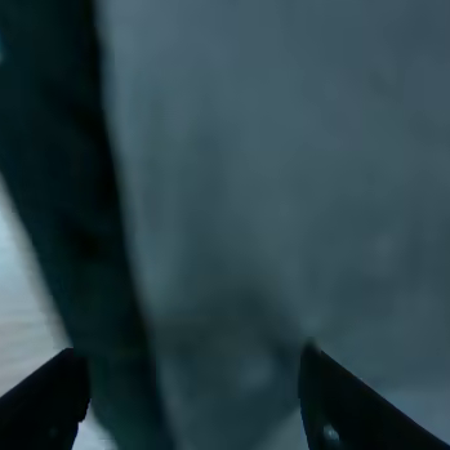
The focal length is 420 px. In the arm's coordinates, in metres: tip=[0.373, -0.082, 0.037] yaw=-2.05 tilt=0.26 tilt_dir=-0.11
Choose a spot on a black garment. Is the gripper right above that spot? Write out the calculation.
Black garment: pixel (21, 103)
Going straight down, the gripper lands at: (208, 287)
Gap right in the picture ≈ -0.064 m
Gap up in the picture ≈ 0.063 m
Picture right, in the arm's axes = (cos(yaw), sin(yaw)) = (cos(-2.05), sin(-2.05)) = (-0.461, -0.887)
Picture up, in the arm's axes = (-sin(yaw), cos(yaw)) = (0.887, -0.461)
Move = gap right × picture right + gap up × picture up = -0.064 × (-0.461, -0.887) + 0.063 × (0.887, -0.461) = (0.085, 0.028) m
Goal = tip + move = (0.373, -0.082) + (0.085, 0.028) = (0.458, -0.054) m
Distance to move = √(0.085² + 0.028²) = 0.089 m
Lined up (within 0.02 m)? 0.089 ≥ 0.02, so no
